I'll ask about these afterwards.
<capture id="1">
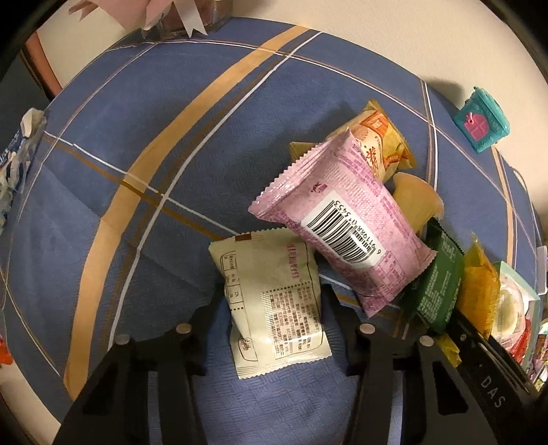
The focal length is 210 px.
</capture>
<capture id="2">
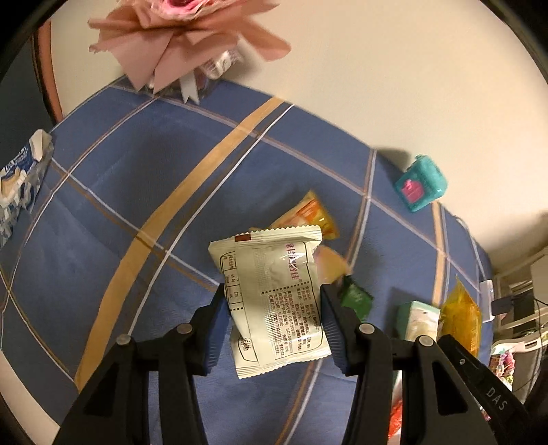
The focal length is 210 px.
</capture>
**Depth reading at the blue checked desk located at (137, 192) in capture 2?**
Estimated at 8.7 inches.

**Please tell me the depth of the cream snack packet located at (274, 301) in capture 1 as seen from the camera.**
Maybe 4.1 inches.

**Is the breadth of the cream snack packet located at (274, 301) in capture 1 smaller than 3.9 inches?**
yes

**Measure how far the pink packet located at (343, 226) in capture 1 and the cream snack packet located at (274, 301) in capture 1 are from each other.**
It comes to 2.0 inches.

